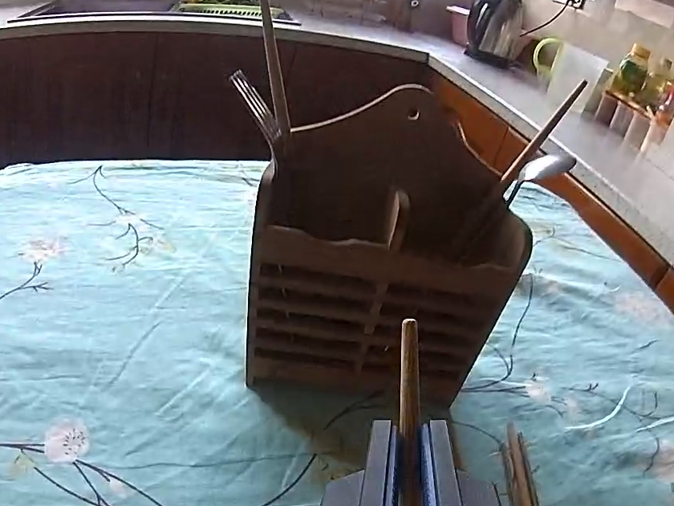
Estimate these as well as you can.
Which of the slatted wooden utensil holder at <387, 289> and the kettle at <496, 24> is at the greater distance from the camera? The kettle sits farther back.
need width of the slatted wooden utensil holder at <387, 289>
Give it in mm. I'd put it at 155 millimetres.
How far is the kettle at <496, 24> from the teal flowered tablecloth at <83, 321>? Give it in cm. 149 centimetres
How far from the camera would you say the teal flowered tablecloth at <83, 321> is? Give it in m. Looks like 0.31 metres.
